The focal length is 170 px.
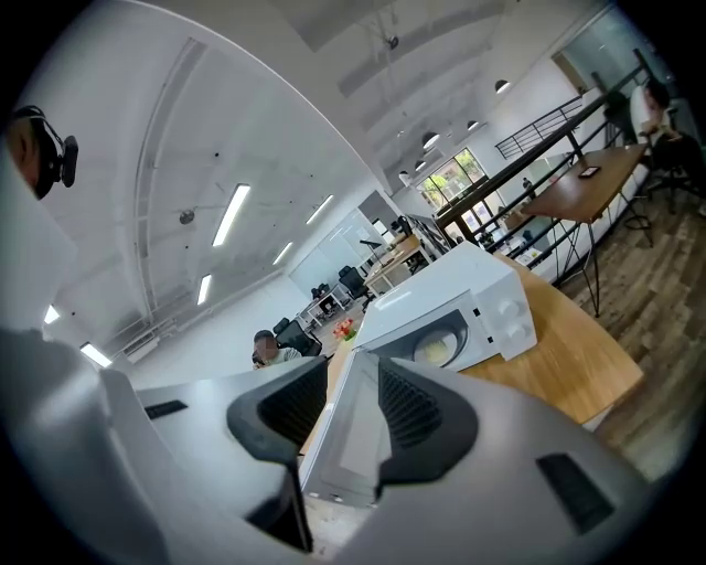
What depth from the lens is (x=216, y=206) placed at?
243.7 centimetres

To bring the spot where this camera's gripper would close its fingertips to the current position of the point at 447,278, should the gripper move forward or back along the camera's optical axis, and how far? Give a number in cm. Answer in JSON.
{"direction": "forward", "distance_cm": 30.3}

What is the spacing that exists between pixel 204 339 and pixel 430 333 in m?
5.192

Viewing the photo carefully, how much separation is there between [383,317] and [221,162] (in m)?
3.140

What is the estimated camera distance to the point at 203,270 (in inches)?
135.04

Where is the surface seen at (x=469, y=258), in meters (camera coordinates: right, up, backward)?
(0.314, 0.055, -0.400)

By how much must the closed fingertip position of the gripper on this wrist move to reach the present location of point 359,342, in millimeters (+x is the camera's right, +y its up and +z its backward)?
(23, -138, -376)

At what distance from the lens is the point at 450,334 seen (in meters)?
0.494

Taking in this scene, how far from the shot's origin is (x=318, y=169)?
3564 millimetres

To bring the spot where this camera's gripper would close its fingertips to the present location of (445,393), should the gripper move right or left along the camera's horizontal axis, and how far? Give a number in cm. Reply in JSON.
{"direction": "right", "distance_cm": 4.5}

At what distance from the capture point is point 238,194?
1.831 meters

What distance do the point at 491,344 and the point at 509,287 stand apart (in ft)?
0.611

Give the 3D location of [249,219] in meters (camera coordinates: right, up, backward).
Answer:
(-2.423, 1.402, -3.409)

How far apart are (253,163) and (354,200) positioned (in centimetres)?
334.8

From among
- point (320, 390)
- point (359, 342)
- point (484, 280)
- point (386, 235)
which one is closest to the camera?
point (320, 390)

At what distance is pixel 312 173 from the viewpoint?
360.0 cm

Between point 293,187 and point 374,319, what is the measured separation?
415.4cm

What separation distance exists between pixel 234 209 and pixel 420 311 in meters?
2.677

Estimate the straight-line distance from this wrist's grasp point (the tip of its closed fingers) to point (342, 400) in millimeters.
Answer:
305

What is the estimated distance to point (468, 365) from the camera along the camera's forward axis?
39.2cm

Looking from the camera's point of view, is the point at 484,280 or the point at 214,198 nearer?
the point at 484,280

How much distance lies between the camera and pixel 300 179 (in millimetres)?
3500

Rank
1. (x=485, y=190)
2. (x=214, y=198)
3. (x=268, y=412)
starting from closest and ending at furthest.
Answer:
(x=268, y=412), (x=485, y=190), (x=214, y=198)

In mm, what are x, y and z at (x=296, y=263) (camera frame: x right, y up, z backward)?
(-2090, 579, -5857)

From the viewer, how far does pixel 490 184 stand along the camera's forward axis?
0.874 m

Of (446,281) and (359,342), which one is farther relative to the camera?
(359,342)
